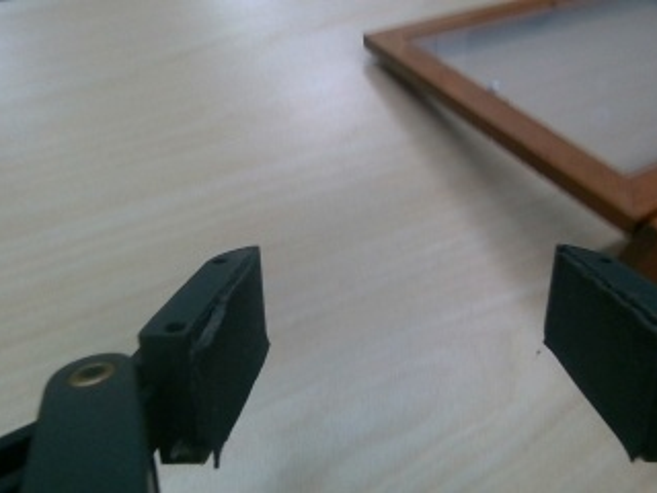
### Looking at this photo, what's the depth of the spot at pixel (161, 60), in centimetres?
28.0 cm

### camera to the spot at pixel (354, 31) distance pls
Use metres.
0.299 m

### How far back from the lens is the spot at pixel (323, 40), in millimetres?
292 mm

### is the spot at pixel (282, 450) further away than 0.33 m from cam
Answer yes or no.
no

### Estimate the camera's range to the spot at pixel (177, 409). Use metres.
0.071 m

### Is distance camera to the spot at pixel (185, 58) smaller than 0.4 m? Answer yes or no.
yes

